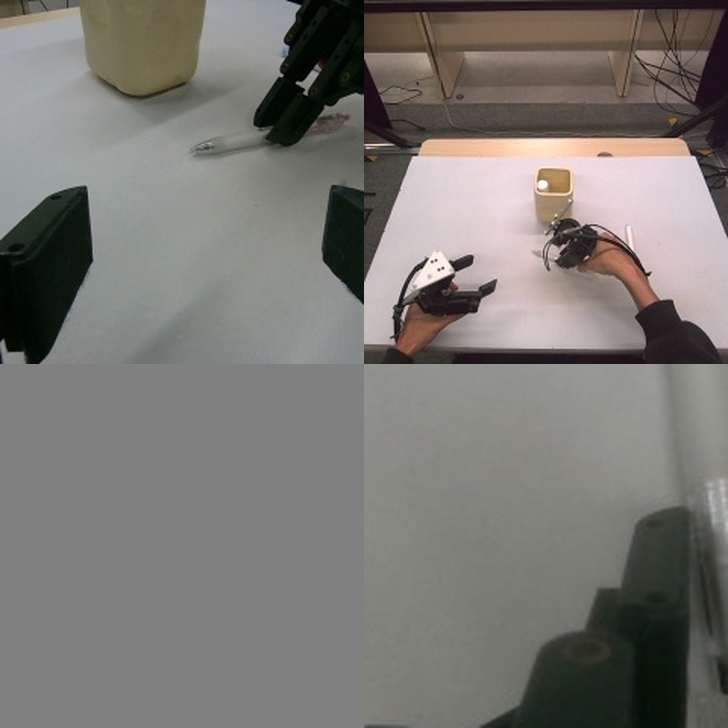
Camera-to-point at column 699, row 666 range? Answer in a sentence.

It's 92 mm away.

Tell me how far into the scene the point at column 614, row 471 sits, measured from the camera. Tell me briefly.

Maybe 113 mm.

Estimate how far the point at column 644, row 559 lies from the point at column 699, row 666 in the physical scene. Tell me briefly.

About 23 mm.

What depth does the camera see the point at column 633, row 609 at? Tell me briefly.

Somewhere near 70 mm.

